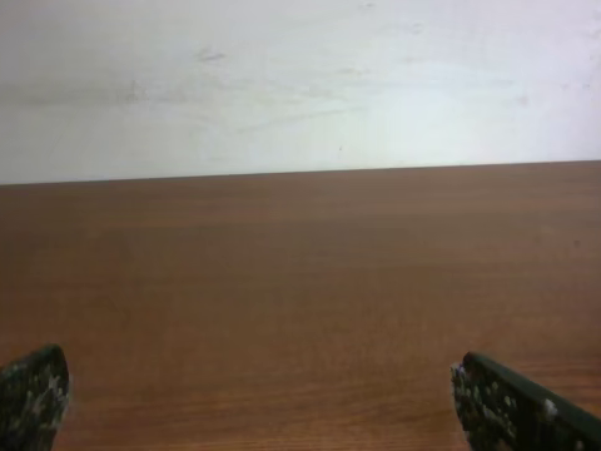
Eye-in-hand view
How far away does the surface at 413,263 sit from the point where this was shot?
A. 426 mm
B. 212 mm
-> A.
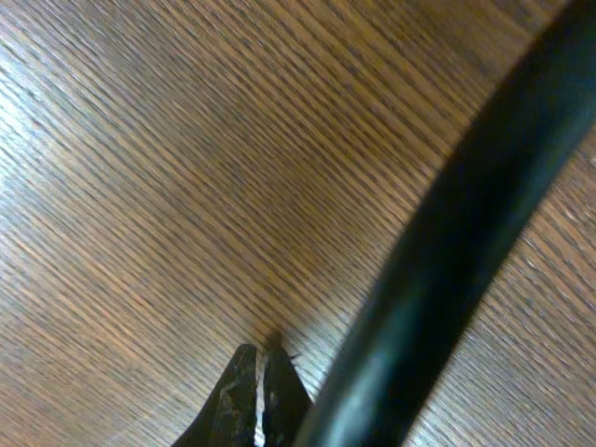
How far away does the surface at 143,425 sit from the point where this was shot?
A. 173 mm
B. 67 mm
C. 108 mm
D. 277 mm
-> C.
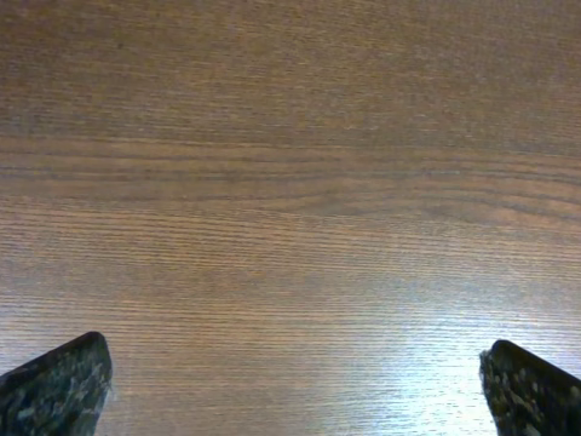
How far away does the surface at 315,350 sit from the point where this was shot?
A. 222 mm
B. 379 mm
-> A.
